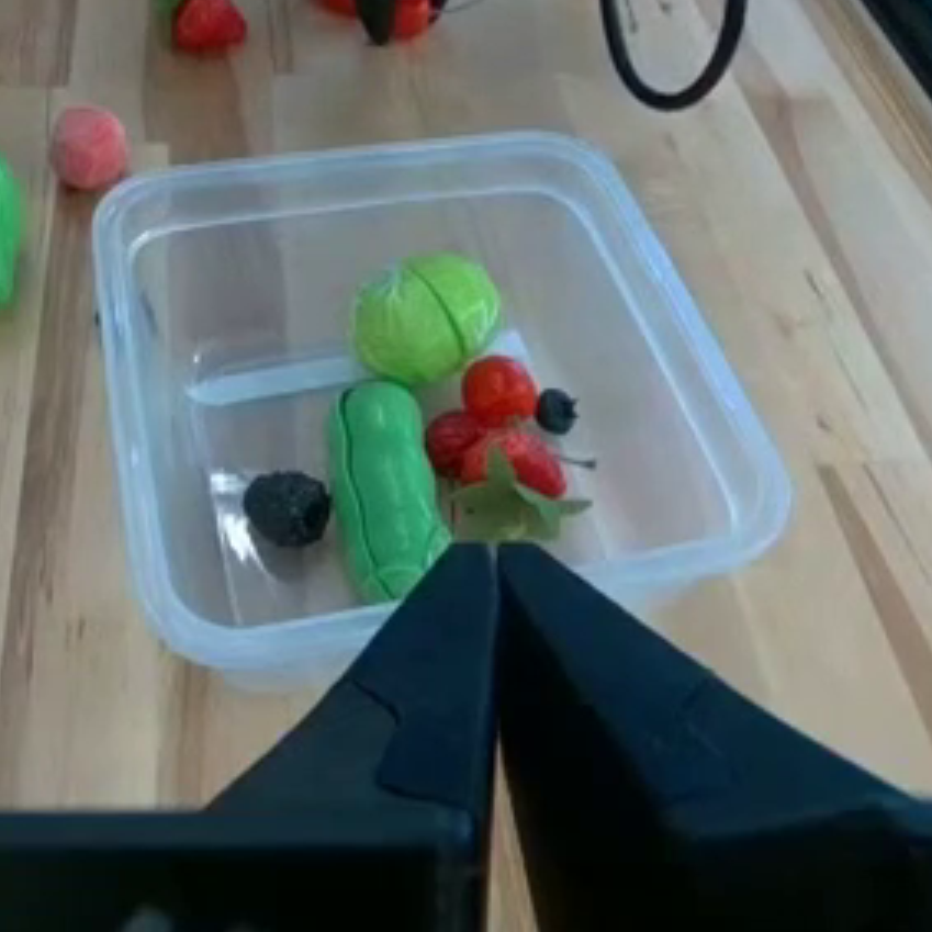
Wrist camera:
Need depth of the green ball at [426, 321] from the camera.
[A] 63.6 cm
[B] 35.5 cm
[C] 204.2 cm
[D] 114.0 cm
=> B
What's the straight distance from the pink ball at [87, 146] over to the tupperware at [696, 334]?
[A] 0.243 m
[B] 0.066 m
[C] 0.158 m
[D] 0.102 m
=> A
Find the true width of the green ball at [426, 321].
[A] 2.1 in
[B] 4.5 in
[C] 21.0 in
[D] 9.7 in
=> A
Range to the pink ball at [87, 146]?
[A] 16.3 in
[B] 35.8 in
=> A
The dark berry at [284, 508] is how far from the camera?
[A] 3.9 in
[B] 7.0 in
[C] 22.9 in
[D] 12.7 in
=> D
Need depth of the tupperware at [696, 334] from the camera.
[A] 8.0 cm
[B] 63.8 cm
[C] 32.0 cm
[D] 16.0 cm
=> C
